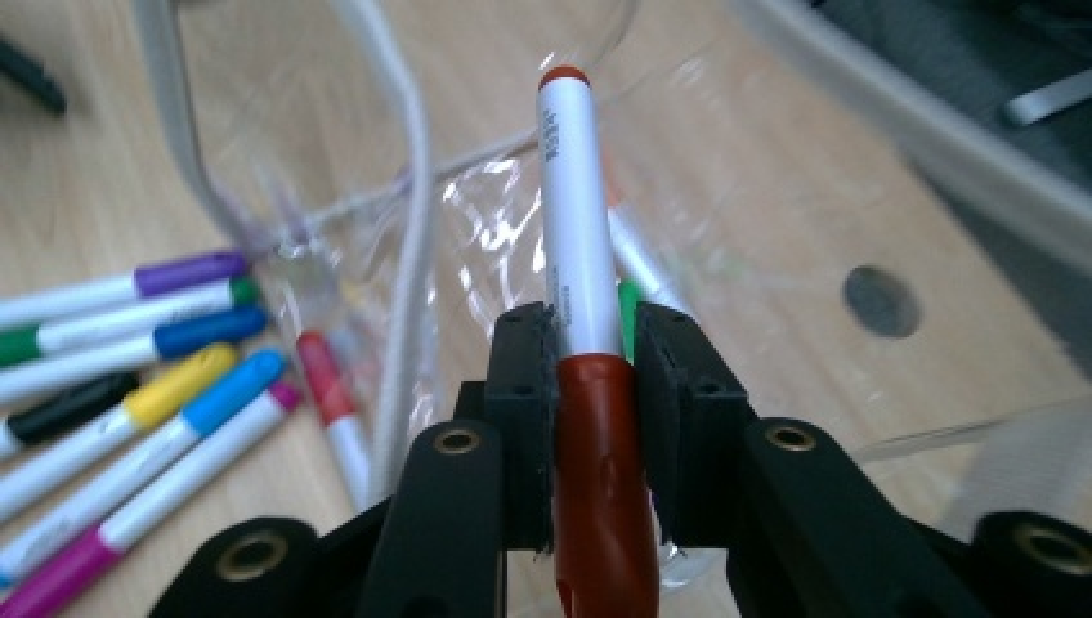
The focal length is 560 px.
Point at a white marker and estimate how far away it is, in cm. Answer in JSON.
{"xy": [150, 405], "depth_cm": 24.3}
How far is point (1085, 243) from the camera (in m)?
0.095
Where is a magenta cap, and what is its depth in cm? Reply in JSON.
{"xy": [171, 276], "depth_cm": 26.2}
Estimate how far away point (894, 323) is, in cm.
32.4
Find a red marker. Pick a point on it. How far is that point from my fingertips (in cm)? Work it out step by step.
Where the fingertips would meet: pixel (589, 342), depth ≈ 11.2 cm
Red marker: pixel (330, 392), depth ≈ 25.5 cm
Forward = object depth − fingertip depth = 25.5 − 11.2 = 14.3 cm
Right of the fingertips ≈ -10.6 cm
Down from the fingertips ≈ 3.2 cm
Straight-line distance = √(forward² + right² + down²) = √(14.3² + (-10.6)² + 3.2²) = 18.1 cm
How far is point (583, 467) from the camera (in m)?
0.087
